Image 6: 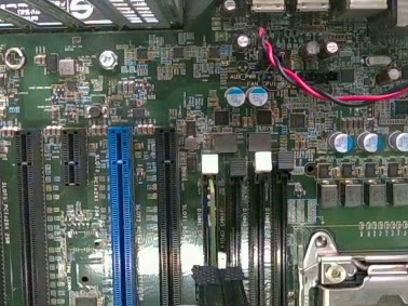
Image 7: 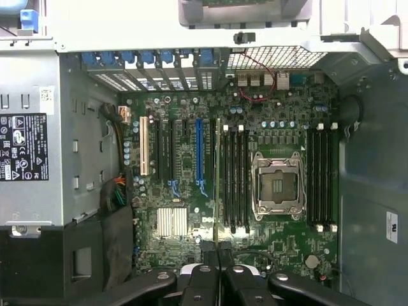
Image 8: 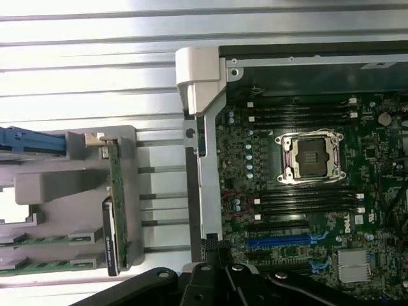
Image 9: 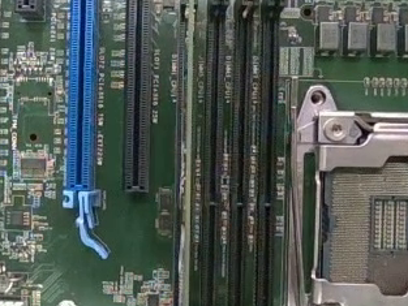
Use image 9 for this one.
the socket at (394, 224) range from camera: 7.7 inches
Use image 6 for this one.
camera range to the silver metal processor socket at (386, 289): 7.5 inches
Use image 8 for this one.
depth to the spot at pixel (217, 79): 8.4 inches
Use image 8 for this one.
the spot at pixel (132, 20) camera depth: 15.1 inches
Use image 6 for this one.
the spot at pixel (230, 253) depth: 7.6 inches
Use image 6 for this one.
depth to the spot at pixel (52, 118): 7.4 inches
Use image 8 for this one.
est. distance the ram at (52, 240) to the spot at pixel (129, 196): 4.7 inches
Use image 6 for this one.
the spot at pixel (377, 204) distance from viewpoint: 7.4 inches
